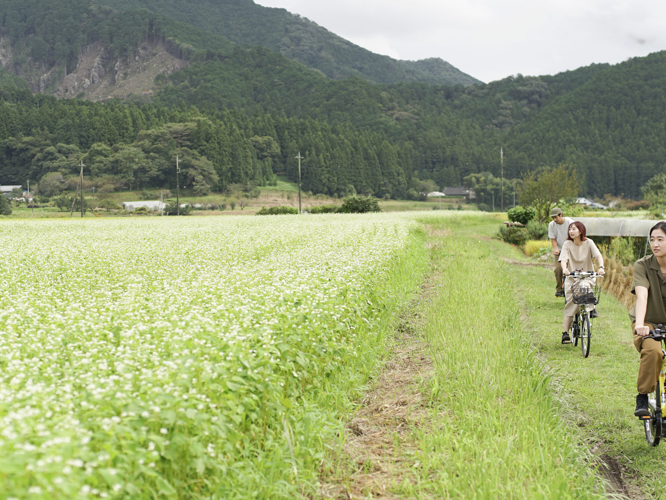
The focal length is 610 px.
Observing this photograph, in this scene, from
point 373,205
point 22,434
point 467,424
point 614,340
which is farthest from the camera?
point 373,205

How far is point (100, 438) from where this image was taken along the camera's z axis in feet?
9.48

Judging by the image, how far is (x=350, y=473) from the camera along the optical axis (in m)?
4.60

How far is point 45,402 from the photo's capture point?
3028mm

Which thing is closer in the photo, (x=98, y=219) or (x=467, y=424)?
(x=467, y=424)

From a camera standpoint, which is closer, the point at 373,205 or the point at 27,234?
the point at 27,234

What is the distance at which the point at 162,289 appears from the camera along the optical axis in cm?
803

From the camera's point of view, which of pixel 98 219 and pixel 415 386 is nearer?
pixel 415 386

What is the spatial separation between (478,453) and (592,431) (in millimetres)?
1755

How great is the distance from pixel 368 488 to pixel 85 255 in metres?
11.5

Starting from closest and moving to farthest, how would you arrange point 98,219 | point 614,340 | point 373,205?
point 614,340
point 98,219
point 373,205

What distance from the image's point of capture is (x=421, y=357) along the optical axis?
25.6ft

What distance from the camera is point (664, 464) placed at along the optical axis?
4.97m

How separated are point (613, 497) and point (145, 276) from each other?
26.1ft

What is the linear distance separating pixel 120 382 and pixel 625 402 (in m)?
5.27

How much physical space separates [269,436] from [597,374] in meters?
4.82

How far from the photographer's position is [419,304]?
37.1ft

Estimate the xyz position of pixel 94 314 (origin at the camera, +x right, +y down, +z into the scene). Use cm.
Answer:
(-215, 59, 564)

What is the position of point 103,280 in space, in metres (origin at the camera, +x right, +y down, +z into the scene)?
(-3.57, 0.48, 9.73)

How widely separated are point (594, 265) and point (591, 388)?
2321 mm

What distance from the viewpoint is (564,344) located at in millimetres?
9165

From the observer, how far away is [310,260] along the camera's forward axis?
10292 mm

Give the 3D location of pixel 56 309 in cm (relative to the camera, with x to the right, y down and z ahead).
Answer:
(-286, 62, 649)
